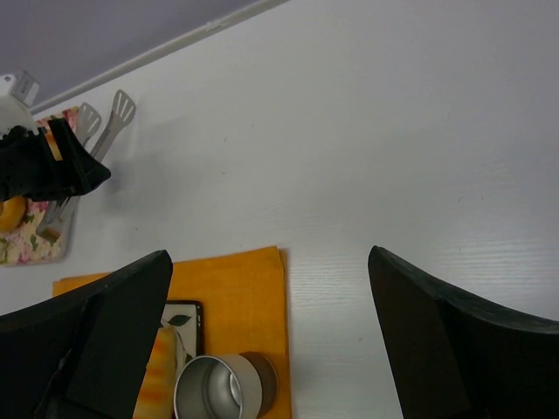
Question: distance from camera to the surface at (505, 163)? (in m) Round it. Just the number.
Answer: 0.32

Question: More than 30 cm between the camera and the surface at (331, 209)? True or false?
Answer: True.

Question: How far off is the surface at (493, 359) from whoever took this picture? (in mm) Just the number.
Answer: 61

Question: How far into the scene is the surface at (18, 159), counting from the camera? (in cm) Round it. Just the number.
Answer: 39

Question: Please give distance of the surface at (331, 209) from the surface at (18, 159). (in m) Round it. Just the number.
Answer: 0.36

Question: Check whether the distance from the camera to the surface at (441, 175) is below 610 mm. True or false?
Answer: True.

